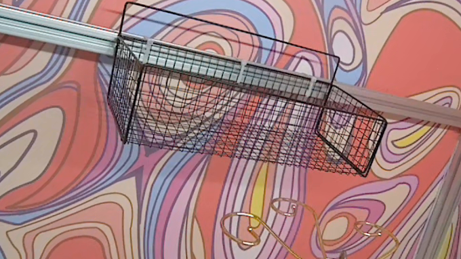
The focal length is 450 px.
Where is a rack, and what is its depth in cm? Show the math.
Pixel: (249, 81)
Endpoints: (238, 157), (260, 34)
Span in pixels = √((260 - 238)² + (157 - 34)²) = 125 px
Physical span ≈ 20.4 cm
Distance = focal length · physical span / span in pixels = 450 · 20.4 / 125 = 73.4 cm
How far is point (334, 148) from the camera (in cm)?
82.6
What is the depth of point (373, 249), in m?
1.01
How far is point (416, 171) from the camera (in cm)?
99.6
